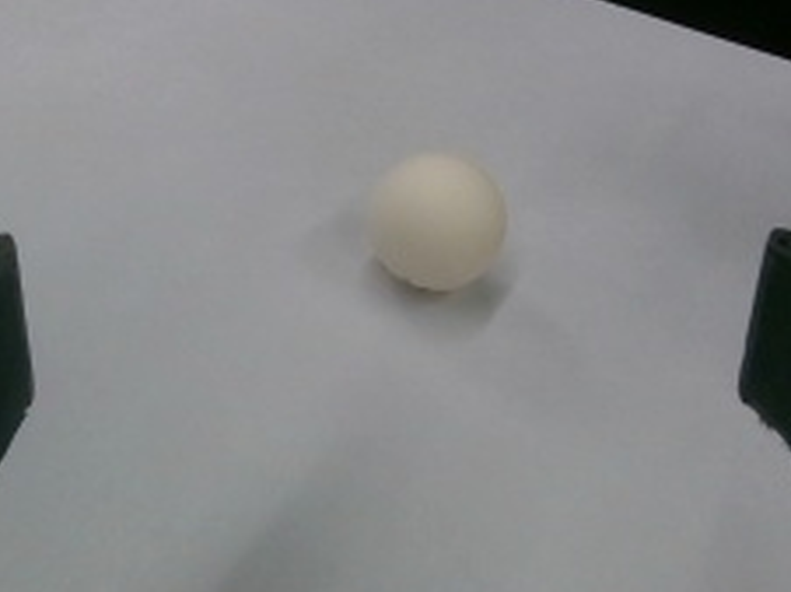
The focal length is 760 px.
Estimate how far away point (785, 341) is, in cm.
7.7
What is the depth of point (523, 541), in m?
0.167
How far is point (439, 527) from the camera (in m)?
0.168
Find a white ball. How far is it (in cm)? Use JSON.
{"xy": [439, 218], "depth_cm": 20.5}
